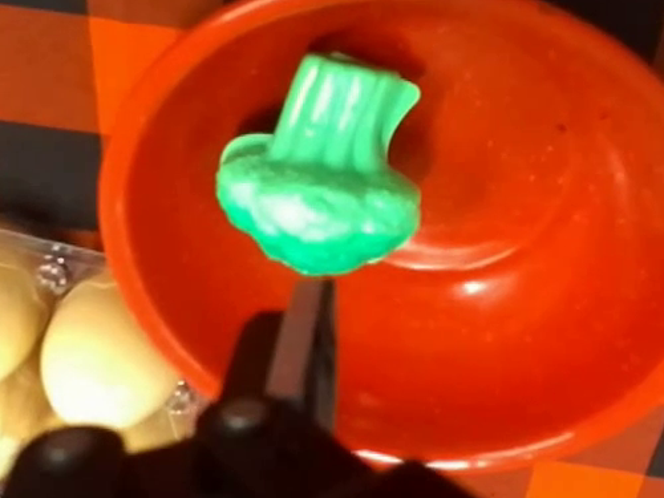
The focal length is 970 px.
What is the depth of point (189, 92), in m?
0.24
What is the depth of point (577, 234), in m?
0.29
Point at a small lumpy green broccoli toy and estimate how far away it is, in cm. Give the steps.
Pixel: (316, 199)
Edges: (264, 253), (412, 84)
Apparent span = √((412 − 264)² + (253 − 84)²) = 225 px
Physical span ≈ 6.0 cm
Depth = focal length × physical span ÷ apparent span = 970 × 6.0 ÷ 225 = 25.9 cm
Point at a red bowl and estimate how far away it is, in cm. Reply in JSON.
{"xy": [529, 326], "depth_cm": 30.1}
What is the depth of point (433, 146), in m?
0.29
